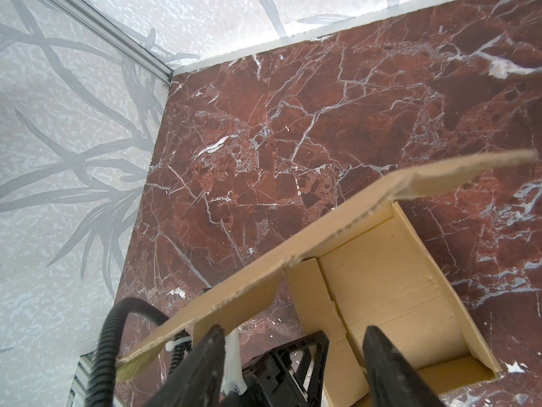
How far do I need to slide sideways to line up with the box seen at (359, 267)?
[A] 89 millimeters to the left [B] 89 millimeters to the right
[B]
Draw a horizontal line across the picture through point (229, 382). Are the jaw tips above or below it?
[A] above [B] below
[A]
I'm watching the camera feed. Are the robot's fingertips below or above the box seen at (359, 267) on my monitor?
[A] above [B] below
[B]
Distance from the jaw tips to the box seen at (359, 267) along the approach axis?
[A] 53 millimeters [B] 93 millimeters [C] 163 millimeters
[C]
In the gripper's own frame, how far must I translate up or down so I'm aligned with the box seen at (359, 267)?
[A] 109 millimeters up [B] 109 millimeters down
[B]
